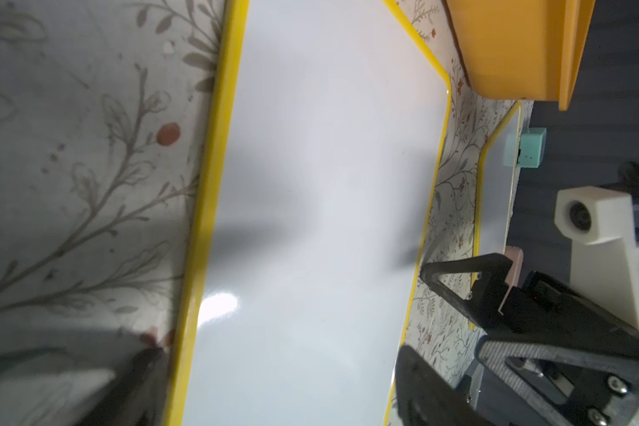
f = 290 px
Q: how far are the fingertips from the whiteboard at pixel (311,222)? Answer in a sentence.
The gap from the gripper tips to the whiteboard at pixel (311,222) is around 62 millimeters.

